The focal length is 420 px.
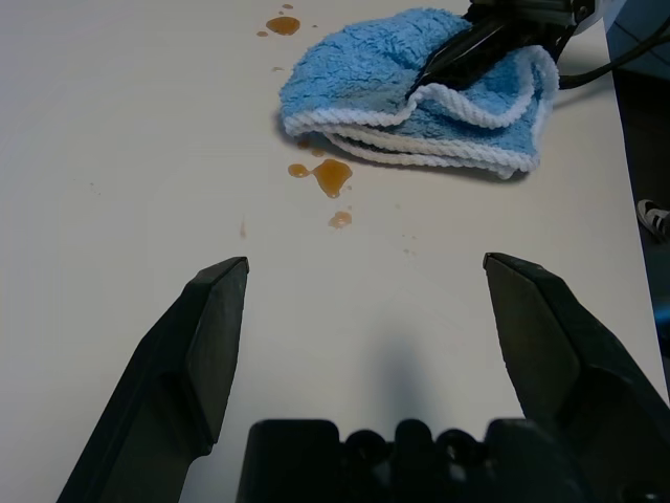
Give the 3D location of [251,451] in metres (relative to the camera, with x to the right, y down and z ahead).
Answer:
(-0.013, 0.029, 0.060)

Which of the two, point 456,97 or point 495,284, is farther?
point 456,97

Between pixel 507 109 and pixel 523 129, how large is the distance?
0.060ft

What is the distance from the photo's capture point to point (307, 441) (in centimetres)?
6.1

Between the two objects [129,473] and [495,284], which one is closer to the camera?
[129,473]

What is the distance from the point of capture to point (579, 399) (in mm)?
77

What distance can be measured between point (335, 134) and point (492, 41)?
11.1 cm

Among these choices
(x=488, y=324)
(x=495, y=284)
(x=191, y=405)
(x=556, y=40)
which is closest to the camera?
(x=191, y=405)

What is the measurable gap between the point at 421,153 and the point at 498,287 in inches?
6.23

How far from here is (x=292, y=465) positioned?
0.188 feet

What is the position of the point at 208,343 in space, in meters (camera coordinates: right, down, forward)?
(-0.028, 0.020, 0.092)

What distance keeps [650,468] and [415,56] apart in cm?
23.9

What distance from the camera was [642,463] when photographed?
66mm

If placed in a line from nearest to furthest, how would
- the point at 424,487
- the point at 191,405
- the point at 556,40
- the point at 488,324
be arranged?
the point at 424,487, the point at 191,405, the point at 488,324, the point at 556,40

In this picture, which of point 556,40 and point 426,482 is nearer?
point 426,482

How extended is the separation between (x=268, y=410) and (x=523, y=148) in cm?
21.0

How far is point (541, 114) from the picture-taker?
265 mm

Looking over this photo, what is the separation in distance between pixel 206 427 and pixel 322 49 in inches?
9.45

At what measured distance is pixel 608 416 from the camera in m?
0.073

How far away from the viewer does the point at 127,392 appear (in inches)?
2.86

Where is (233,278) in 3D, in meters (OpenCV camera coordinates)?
(-0.028, 0.007, 0.113)

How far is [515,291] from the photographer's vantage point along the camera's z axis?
10.3 centimetres

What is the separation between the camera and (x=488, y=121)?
24.4 cm
